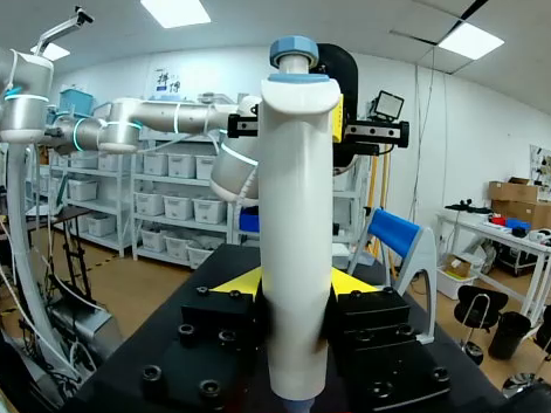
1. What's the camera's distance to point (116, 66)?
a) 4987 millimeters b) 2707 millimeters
b
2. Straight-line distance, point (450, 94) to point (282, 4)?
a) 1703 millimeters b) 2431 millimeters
b
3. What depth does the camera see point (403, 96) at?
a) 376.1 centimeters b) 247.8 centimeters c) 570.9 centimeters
b
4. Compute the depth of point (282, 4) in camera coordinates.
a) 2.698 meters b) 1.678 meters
b
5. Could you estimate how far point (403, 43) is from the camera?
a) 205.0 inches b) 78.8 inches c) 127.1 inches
b
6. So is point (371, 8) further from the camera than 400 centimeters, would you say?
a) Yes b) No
b
